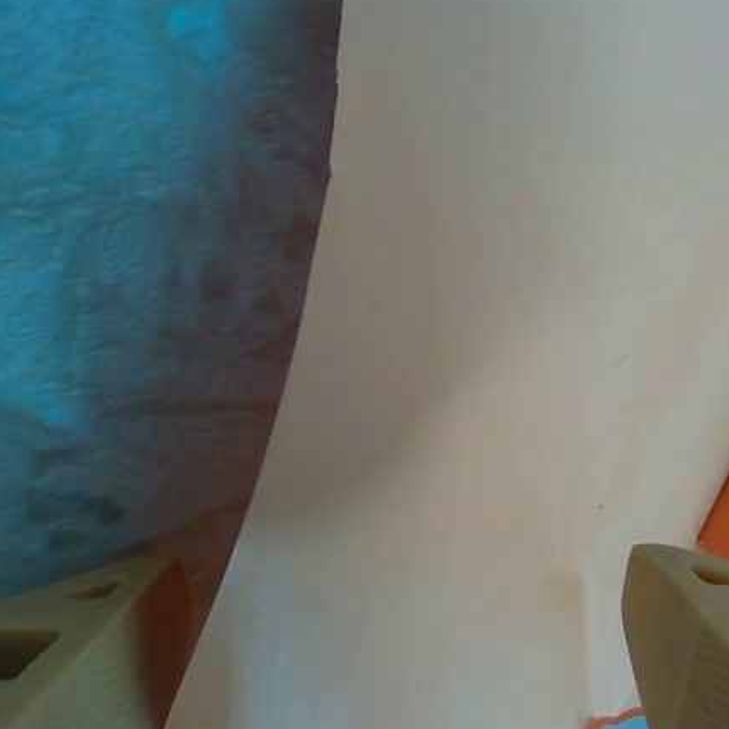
> After going 13 centimetres forward, am I still short of the pale sheet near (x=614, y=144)? Answer yes or no.
no
> Which side of the fingers is the pale sheet on, and how far over? Give it in cm. Round it. Reply in plain English.
Roughly 4 centimetres right.
